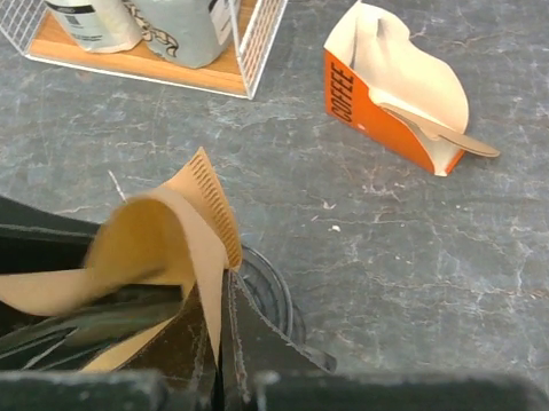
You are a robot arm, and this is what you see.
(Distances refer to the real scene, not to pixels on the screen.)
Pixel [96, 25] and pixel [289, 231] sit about 304mm from each other.
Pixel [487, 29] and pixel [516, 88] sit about 77mm from each other.
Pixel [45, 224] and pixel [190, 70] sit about 465mm from each other.
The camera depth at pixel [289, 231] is 499mm.
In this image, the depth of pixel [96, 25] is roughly 525mm.
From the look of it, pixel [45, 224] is 124mm from the camera.
